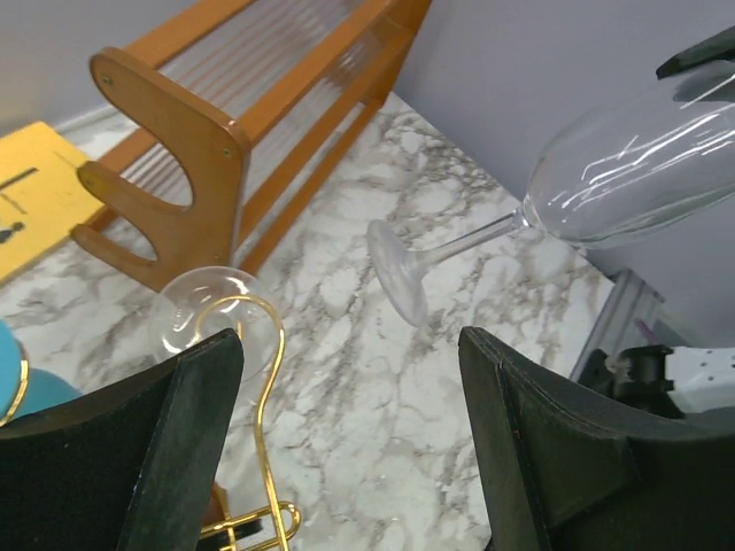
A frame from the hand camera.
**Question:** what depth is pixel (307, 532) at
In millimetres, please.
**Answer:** About 456 millimetres.

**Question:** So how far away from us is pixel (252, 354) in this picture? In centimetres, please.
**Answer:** About 24.6 centimetres.

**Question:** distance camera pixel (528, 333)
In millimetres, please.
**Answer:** About 676 millimetres.

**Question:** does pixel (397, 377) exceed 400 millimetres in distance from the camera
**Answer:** Yes.

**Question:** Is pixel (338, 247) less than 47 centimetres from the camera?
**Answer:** No.

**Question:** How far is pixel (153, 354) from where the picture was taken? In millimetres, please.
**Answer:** About 484 millimetres.

